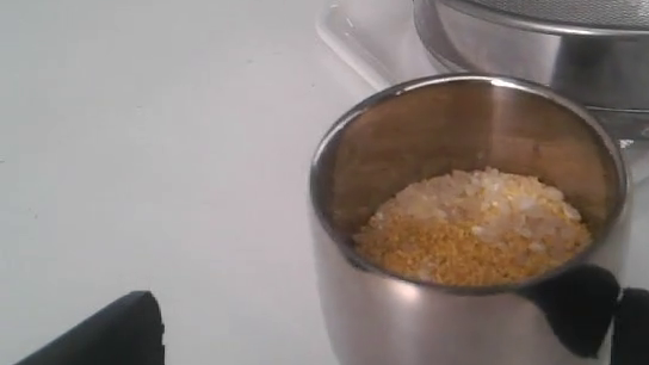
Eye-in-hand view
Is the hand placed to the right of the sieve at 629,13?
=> Nope
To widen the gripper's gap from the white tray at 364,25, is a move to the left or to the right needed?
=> right
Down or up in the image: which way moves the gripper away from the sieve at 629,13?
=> down
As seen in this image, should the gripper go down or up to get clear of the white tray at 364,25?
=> down
